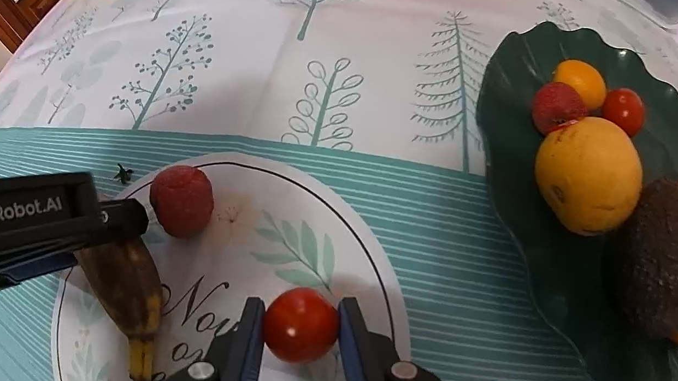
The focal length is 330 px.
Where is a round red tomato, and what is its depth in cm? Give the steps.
Location: (300, 326)
Edges: (273, 301), (326, 353)
Size in pixels = sqrt((326 - 273)^2 + (353 - 301)^2) = 74 px
Physical size ≈ 2.6 cm
Distance from the camera = focal length * physical size / size in pixels = 330 * 2.6 / 74 = 11.6 cm
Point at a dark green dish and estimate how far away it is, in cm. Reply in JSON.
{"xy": [555, 293], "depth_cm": 10.3}
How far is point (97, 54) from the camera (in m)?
0.26
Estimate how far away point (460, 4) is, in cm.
20.3
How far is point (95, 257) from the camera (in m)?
0.13
